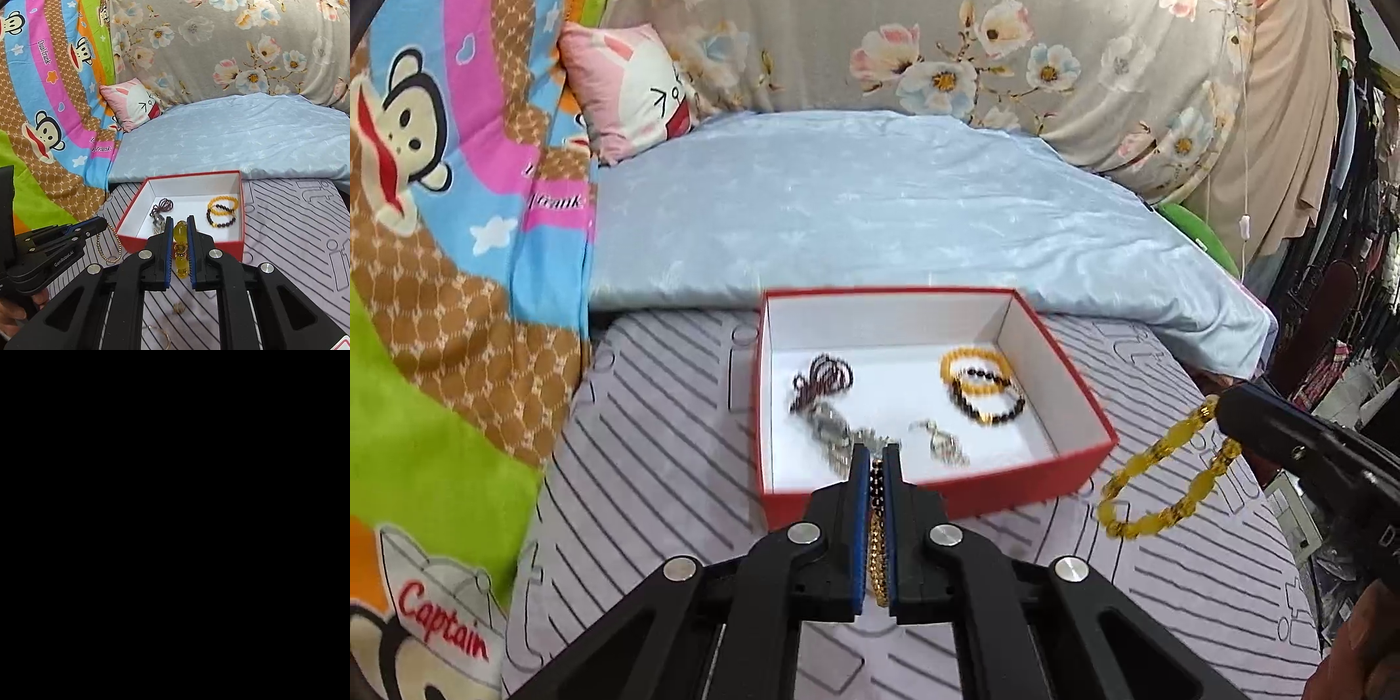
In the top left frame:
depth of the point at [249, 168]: 38.6 centimetres
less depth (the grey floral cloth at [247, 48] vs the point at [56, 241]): the point at [56, 241]
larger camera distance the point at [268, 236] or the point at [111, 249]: the point at [111, 249]
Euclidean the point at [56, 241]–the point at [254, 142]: 54.2 centimetres
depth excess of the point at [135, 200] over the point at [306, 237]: 14.6 centimetres
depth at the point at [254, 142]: 48.4 centimetres
